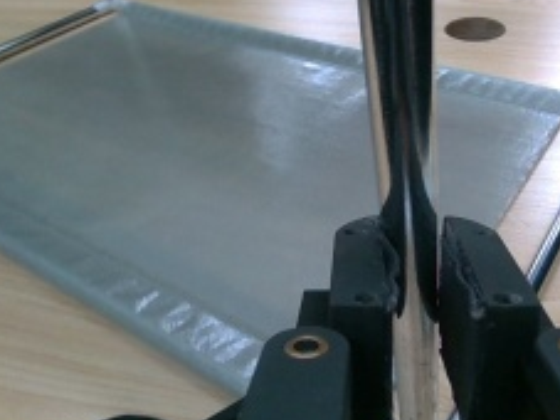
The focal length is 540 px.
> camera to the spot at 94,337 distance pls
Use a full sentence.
The camera is separated from the spot at 94,337 by 24.4 centimeters.
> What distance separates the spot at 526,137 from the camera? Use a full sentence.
In this image, the depth of the spot at 526,137 is roughly 30.3 centimeters.
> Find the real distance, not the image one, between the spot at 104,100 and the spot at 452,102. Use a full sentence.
The distance from the spot at 104,100 to the spot at 452,102 is 24.9 centimeters.
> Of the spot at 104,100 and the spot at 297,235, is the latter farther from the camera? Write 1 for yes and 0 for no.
0
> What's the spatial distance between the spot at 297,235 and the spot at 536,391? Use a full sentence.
Going straight from the spot at 297,235 to the spot at 536,391 covers 20.9 centimeters.
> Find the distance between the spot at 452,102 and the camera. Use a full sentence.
Measured from the camera, the spot at 452,102 is 34.6 centimeters away.
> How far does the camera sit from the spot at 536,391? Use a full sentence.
The depth of the spot at 536,391 is 6.4 centimeters.
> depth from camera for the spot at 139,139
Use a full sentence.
The camera depth at the spot at 139,139 is 36.8 centimeters.
